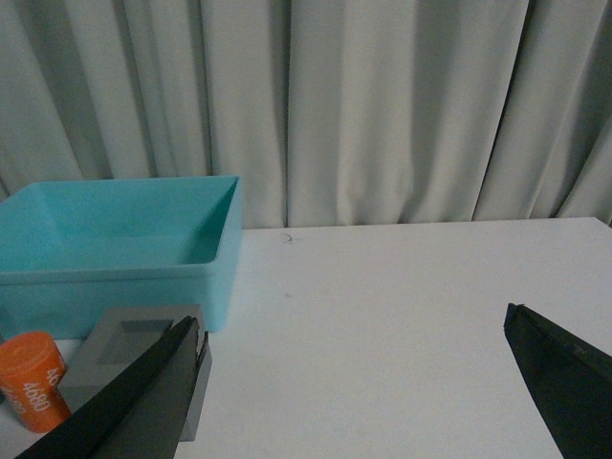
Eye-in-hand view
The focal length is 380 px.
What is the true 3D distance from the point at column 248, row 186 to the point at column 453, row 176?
around 13.2 inches

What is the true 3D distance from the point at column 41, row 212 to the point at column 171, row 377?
around 24.8 inches

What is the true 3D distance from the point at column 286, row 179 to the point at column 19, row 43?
around 15.5 inches

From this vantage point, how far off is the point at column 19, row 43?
around 19.1 inches

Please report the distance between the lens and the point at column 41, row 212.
around 22.9 inches

